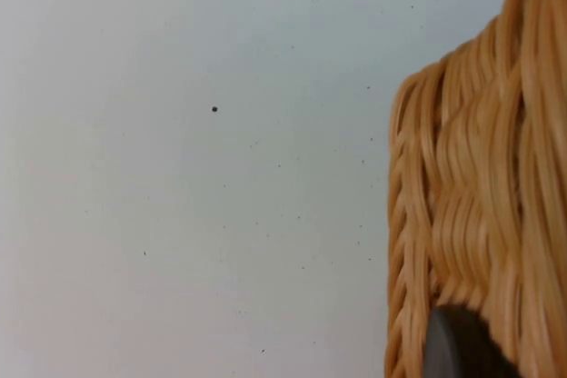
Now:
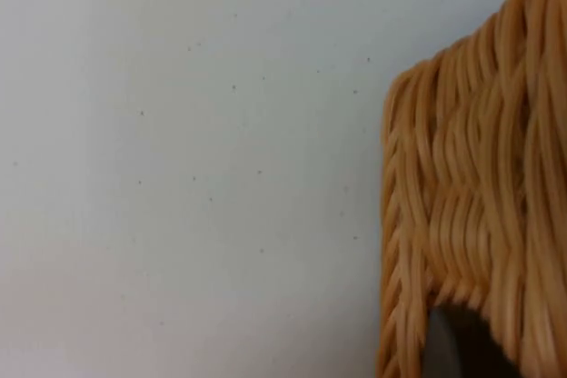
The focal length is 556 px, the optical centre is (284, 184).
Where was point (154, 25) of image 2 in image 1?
[229, 136]
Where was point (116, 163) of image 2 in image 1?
[211, 216]
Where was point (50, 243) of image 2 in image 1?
[176, 263]
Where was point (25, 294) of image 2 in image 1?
[164, 292]
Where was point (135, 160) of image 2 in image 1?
[221, 214]
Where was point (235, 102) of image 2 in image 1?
[279, 176]
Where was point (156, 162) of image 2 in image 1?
[233, 215]
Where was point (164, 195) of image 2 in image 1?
[238, 234]
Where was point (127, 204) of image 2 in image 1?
[218, 240]
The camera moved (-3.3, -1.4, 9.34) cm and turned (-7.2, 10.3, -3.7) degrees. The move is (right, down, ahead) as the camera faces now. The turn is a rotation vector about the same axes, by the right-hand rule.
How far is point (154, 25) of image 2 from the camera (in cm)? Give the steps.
Same point in image 1: (229, 136)
Lens distortion: small
Corrected for the turn = (229, 136) rotated by (7.2, -10.3, 3.7) degrees = (129, 54)
Disparity in y = 54 - 25 = 29 px
Pixels from centre = 54 - 184 = -130 px
Depth = (focal length * move down - pixels from centre * move ahead) / disparity = (556 * (-1.4) - (-130) * 9.34) / 29 = (-778.4 - (-1214.2)) / 29 = 435.8 / 29 = 15.0 cm
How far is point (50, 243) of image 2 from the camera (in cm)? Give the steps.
Same point in image 1: (176, 263)
Lens distortion: small
Corrected for the turn = (176, 263) rotated by (7.2, -10.3, 3.7) degrees = (66, 184)
Disparity in y = 184 - 243 = -59 px
Pixels from centre = 184 - 184 = 0 px
Depth = (focal length * move down - pixels from centre * move ahead) / disparity = (556 * (-1.4) - 0 * 9.34) / (-59) = (-778.4 - 0) / (-59) = -778.4 / (-59) = 13.2 cm
